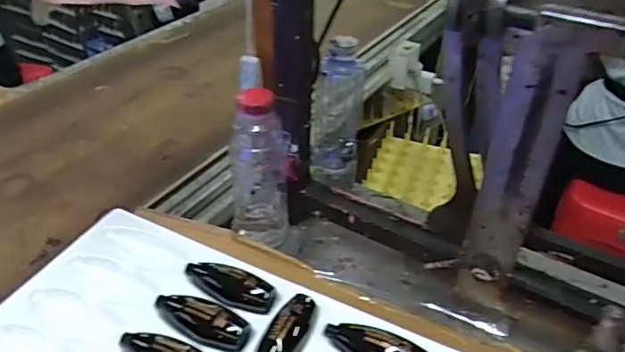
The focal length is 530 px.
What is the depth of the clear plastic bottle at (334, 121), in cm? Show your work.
Endpoints: (345, 35), (330, 185)
Physical size ≈ 18.3 cm
Size in the image = √((345 − 330)² + (185 − 35)²) = 151 px
Distance from the camera = focal length × physical size ÷ size in the image = 530 × 18.3 ÷ 151 = 64.2 cm
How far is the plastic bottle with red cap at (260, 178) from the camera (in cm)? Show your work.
Endpoints: (259, 87), (262, 244)
Physical size ≈ 18.1 cm
Size in the image = √((262 − 259)² + (244 − 87)²) = 157 px
Distance from the camera = focal length × physical size ÷ size in the image = 530 × 18.1 ÷ 157 = 61.1 cm
